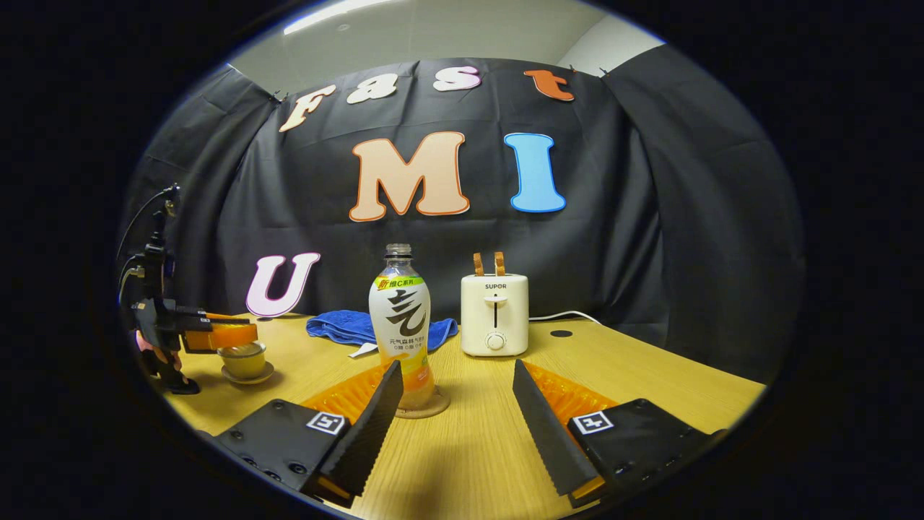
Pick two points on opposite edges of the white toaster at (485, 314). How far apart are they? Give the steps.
Real span ≈ 13.0 cm
Edges: (460, 314), (528, 314)
Apparent span = 528 - 460 = 68 px
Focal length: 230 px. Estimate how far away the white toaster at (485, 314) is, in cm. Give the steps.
Distance from the camera = focal length · real span / apparent span = 230 · 13.0 / 68 = 44.0 cm
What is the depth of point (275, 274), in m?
0.737
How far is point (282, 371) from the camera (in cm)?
27.4
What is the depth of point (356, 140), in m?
0.689
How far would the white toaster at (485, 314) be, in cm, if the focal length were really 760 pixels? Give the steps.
Distance from the camera = focal length · real span / apparent span = 760 · 13.0 / 68 = 145.3 cm
